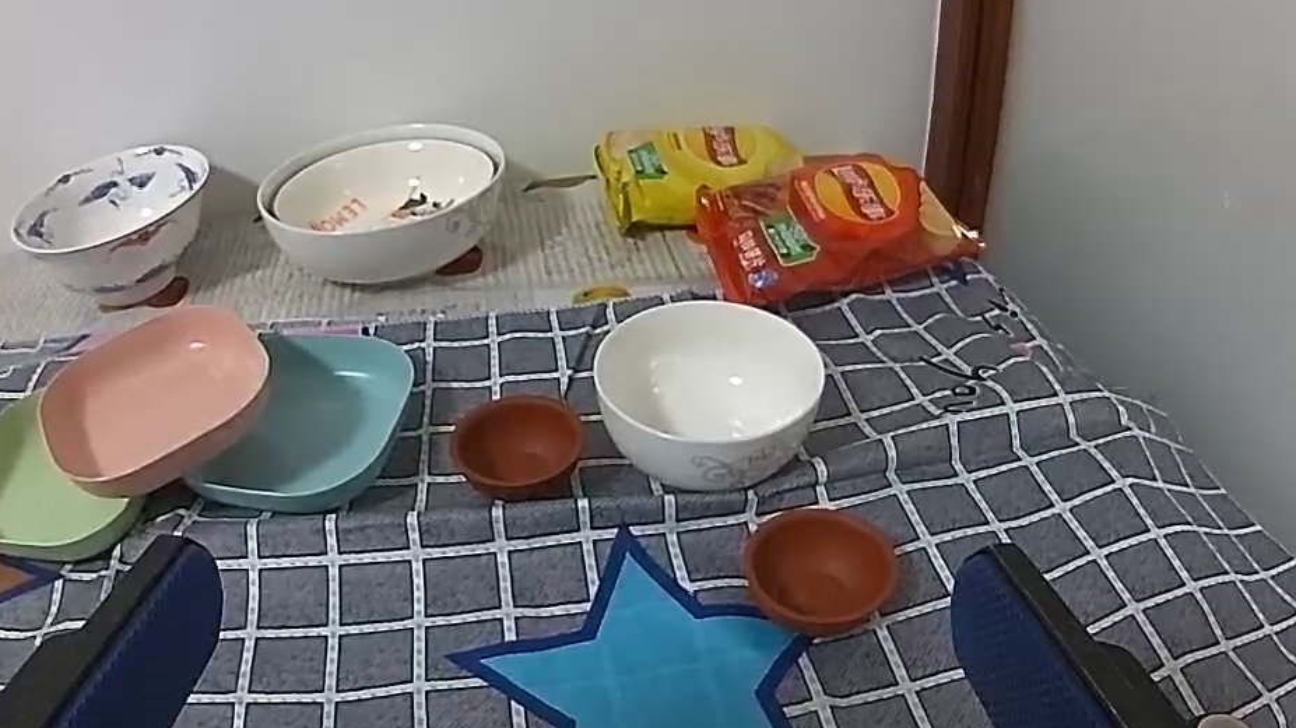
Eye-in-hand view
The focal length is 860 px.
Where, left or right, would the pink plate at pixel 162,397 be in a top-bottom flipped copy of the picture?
left
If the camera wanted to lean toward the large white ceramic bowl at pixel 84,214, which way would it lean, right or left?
left
